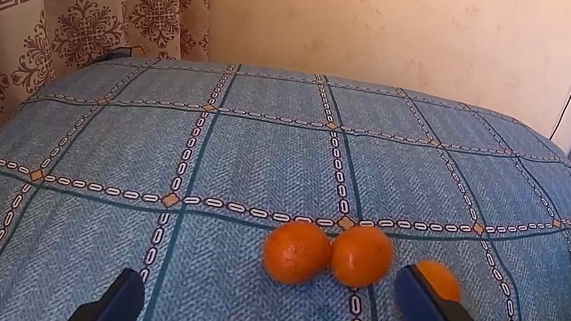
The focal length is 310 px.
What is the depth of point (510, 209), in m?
0.24
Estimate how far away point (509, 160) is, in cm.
30.8
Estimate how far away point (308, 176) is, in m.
0.25
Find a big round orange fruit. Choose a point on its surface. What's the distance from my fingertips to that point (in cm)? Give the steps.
Where the fingertips would meet: at (268, 262), depth ≈ 13.1 cm
Big round orange fruit: at (296, 249), depth ≈ 16.1 cm
Ahead = object depth - fingertip depth = 16.1 - 13.1 = 3.0 cm
Right of the fingertips ≈ 1.5 cm
Down from the fingertips ≈ 0.1 cm
Distance = √(ahead² + right² + down²) = √(3.0² + 1.5² + 0.1²) = 3.4 cm
